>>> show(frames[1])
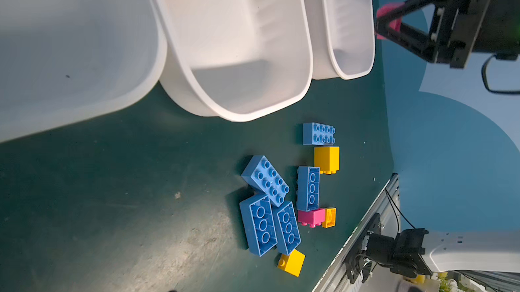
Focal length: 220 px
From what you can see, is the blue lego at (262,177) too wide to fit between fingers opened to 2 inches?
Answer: Nope.
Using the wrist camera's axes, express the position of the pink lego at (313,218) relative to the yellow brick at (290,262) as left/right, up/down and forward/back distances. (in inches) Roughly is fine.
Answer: Right: 1 inch; up: 2 inches; forward: 1 inch.
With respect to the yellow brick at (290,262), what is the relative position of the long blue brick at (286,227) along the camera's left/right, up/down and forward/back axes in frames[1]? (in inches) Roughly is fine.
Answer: Left: 0 inches; up: 2 inches; back: 1 inch.
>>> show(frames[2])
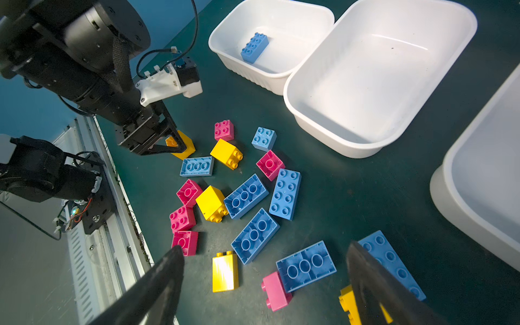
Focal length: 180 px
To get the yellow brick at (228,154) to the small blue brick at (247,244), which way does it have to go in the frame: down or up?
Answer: Down.
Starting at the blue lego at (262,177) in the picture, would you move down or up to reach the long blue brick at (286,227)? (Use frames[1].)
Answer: Down.
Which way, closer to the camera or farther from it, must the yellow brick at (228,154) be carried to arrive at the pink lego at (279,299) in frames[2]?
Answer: Closer.
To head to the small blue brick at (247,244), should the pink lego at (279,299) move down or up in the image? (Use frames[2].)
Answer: Up.
